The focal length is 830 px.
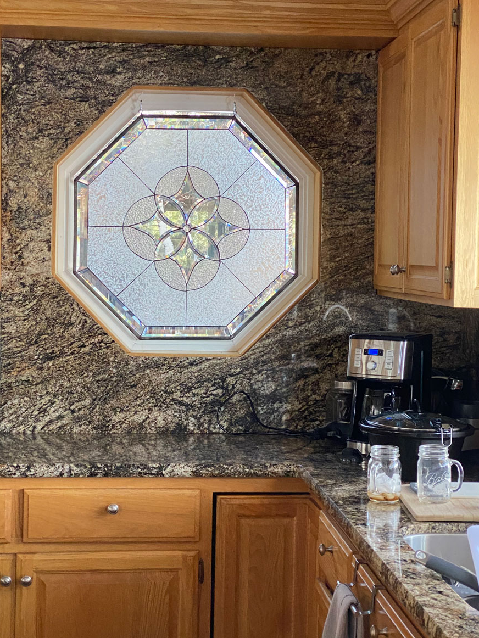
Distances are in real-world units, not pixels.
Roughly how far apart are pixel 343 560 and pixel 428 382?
2.71 feet

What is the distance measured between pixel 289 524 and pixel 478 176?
46.3 inches

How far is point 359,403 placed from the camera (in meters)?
2.71

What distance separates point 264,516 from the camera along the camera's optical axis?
254 cm

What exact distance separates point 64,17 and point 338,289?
1.34 m

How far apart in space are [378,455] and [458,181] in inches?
29.6

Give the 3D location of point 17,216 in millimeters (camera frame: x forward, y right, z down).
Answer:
(2985, -803, -372)

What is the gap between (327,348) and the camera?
10.1 ft

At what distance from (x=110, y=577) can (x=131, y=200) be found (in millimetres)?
1355

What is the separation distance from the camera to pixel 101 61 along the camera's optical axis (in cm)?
298

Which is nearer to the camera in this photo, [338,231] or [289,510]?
[289,510]

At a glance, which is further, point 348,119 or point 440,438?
point 348,119

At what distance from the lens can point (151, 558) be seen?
2522 millimetres

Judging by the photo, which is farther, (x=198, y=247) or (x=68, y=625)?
(x=198, y=247)

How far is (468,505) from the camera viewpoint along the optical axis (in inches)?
81.0

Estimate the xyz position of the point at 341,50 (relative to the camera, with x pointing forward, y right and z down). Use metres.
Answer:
(3.02, 0.37, -0.98)

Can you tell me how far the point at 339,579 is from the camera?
212cm

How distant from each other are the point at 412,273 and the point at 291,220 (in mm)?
677

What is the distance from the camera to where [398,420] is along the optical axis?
2368mm

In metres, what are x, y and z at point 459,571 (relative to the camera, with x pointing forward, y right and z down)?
(1.65, 0.44, 0.51)

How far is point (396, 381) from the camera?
2.63 metres
